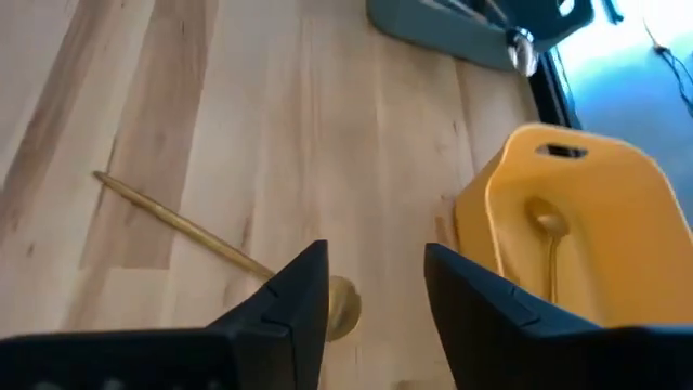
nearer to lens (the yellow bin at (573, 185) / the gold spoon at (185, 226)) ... The gold spoon.
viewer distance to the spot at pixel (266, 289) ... 7.1 centimeters.
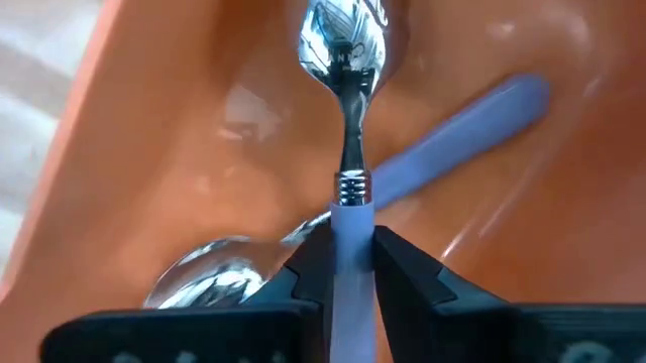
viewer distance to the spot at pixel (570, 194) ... 10.9 centimeters.
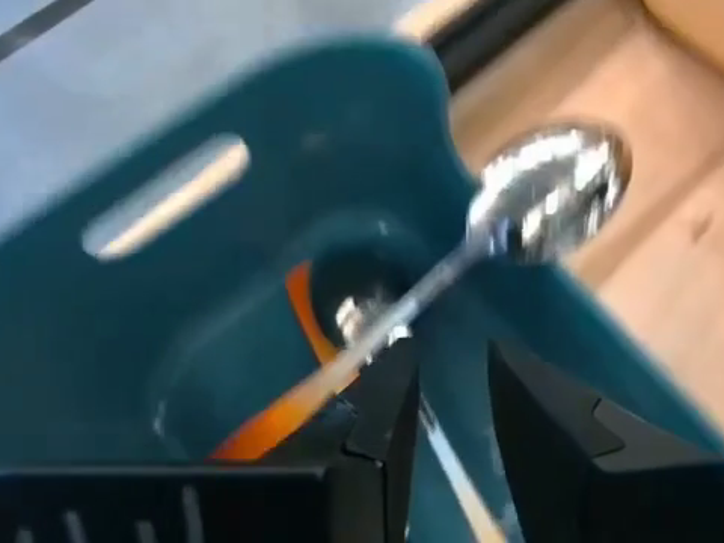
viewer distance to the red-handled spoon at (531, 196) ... 13.1 centimeters.
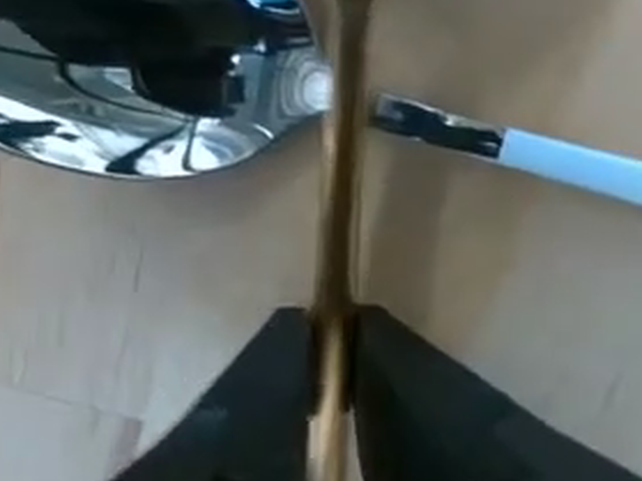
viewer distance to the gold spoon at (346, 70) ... 8.8 centimeters.
